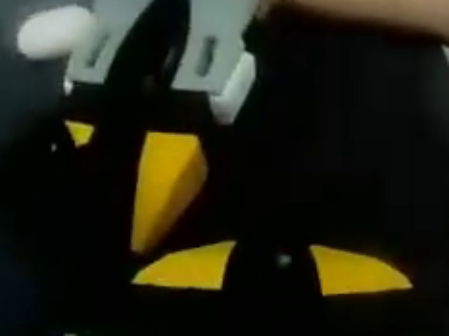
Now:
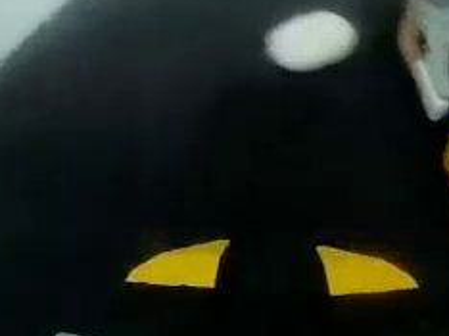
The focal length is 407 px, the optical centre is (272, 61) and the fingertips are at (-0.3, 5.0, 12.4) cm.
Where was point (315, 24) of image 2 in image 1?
[63, 17]
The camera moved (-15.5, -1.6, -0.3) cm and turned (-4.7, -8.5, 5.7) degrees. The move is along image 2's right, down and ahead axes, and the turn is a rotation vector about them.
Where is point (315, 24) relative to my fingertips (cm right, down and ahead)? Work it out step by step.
Match in image 1: (63, 17)
Lens distortion: too large to triangulate
Depth by eye ≈ 30.3 cm
Right of the camera = (x − centre x) × depth / focal length = (315 − 272) × 30.3 / 407 = 3.2 cm
Down from the camera = (y − centre y) × depth / focal length = (24 − 61) × 30.3 / 407 = -2.8 cm
Offset = (right, down, depth) − fingertips = (3.2, -2.8, 30.3) − (-0.3, 5.0, 12.4) = (3.5, -7.8, 17.9) cm
Would closing now pinch that exact spot? no
